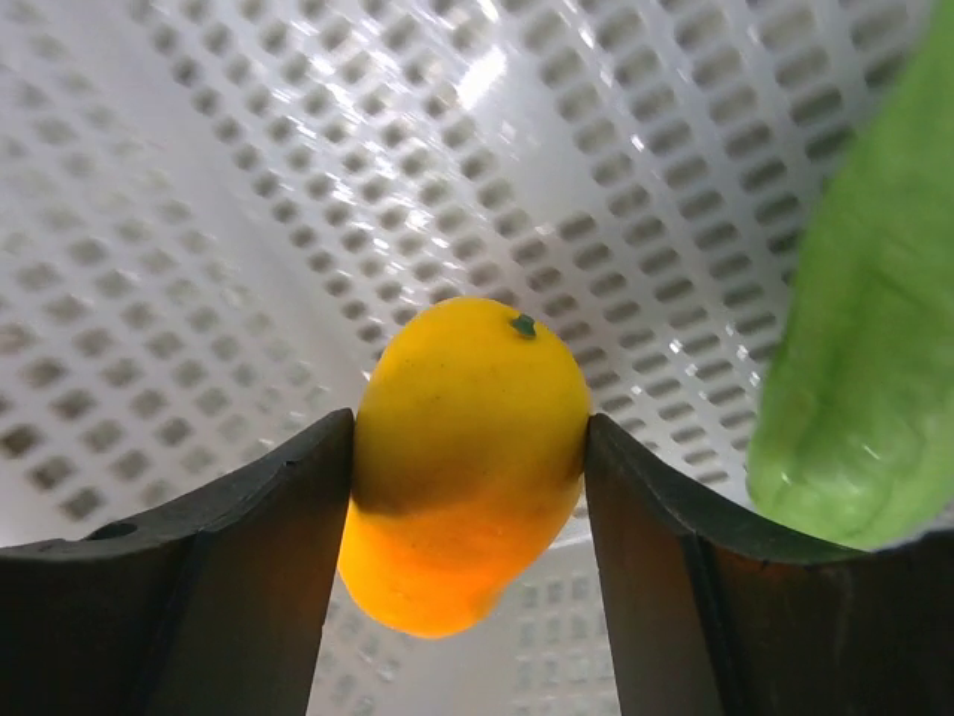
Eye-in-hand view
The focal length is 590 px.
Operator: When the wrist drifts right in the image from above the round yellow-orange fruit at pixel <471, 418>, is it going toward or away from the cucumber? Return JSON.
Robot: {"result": "toward"}
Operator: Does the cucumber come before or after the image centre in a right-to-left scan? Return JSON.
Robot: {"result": "before"}
